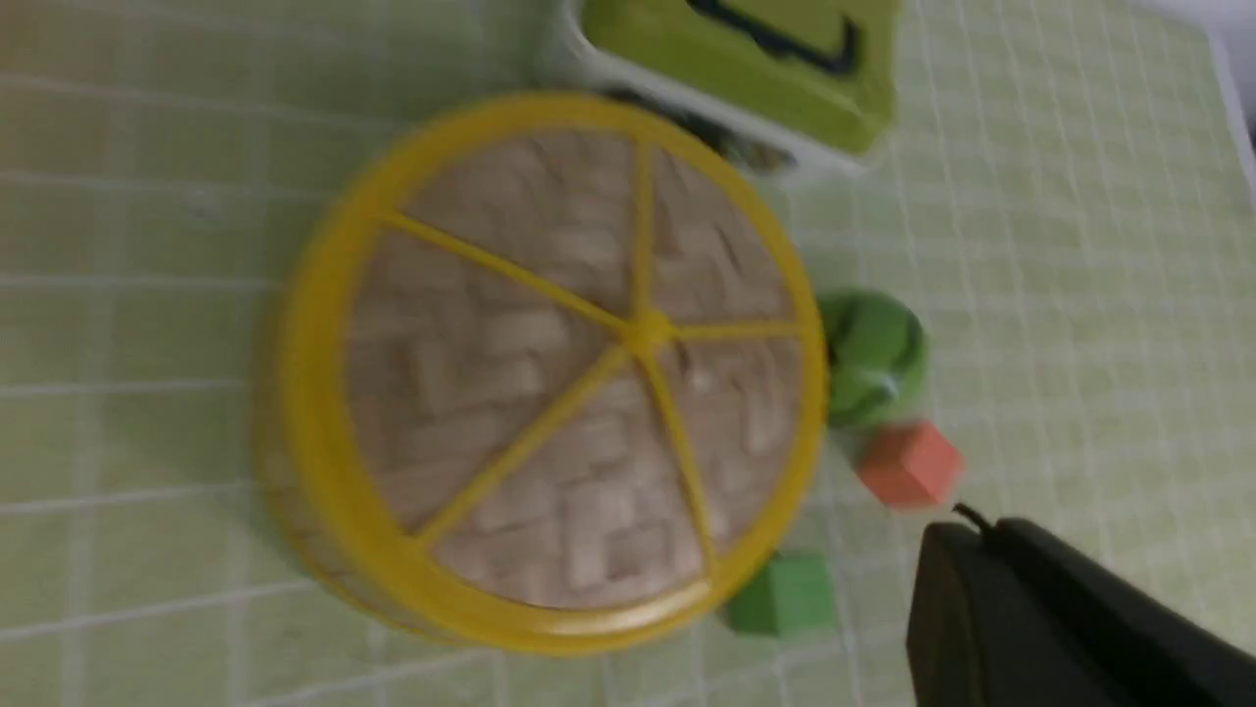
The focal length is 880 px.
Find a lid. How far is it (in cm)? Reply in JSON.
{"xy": [470, 353], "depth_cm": 29.2}
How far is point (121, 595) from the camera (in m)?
0.309
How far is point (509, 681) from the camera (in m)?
0.373
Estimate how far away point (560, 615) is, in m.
0.289
